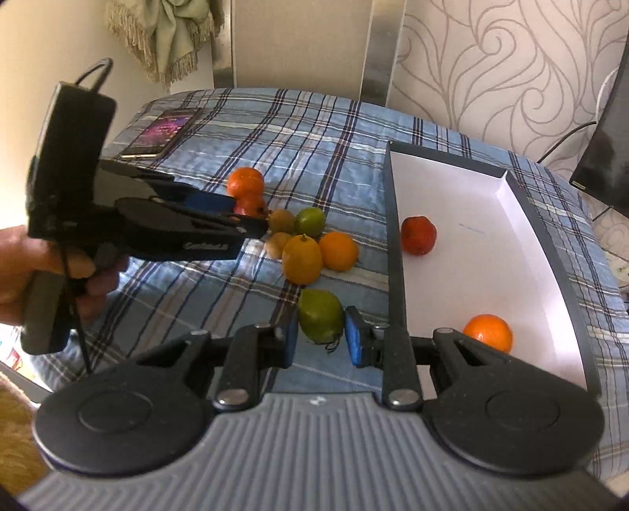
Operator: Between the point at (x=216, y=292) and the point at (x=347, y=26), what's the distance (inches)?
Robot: 19.8 in
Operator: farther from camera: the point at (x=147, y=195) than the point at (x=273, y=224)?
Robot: no
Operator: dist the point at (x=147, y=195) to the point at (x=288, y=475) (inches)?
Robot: 6.9 in
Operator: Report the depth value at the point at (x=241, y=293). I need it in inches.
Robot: 8.5 in
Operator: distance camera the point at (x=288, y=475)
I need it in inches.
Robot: 1.4 in
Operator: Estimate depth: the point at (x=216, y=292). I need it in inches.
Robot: 8.4 in
